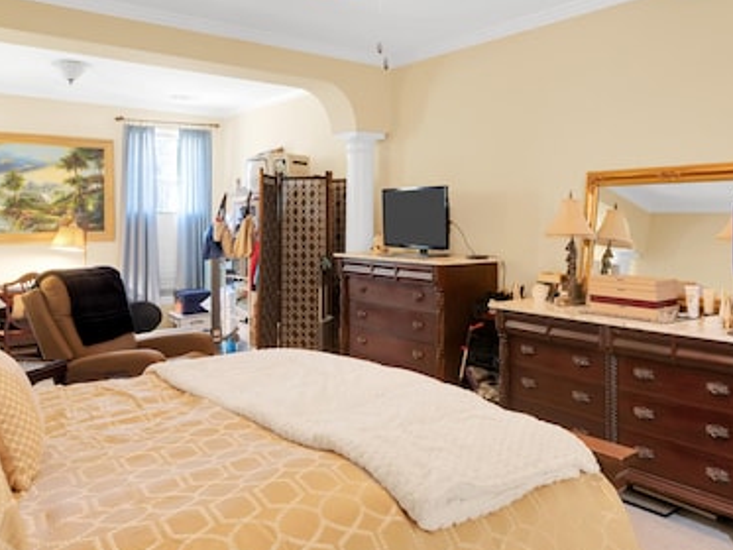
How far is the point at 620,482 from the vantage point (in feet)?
6.56

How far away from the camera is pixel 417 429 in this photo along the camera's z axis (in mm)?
1748

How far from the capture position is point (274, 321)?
531cm

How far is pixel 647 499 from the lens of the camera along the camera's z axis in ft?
10.3

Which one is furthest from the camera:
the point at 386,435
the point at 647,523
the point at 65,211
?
the point at 65,211

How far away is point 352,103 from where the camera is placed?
15.6 ft

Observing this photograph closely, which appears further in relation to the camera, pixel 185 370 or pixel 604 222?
pixel 604 222

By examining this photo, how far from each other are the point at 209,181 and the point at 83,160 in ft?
4.64

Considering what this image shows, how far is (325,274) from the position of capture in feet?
17.1

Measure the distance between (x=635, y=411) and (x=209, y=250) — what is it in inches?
182

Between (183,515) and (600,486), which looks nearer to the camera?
(183,515)

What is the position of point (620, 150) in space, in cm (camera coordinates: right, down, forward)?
(143, -71, 354)

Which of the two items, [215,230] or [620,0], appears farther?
[215,230]

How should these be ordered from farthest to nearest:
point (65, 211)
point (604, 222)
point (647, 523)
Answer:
point (65, 211) > point (604, 222) > point (647, 523)

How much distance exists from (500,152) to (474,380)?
1.50m

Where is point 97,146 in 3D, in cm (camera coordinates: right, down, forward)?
(-285, -138, 664)

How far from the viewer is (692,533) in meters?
2.84

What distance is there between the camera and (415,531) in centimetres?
140

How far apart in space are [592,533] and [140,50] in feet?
11.6

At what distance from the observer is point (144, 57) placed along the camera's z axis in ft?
13.0

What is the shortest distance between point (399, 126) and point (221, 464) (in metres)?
3.78

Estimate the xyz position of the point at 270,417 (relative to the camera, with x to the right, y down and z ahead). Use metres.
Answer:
(-0.27, 0.40, 1.84)

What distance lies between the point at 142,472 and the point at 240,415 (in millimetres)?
427
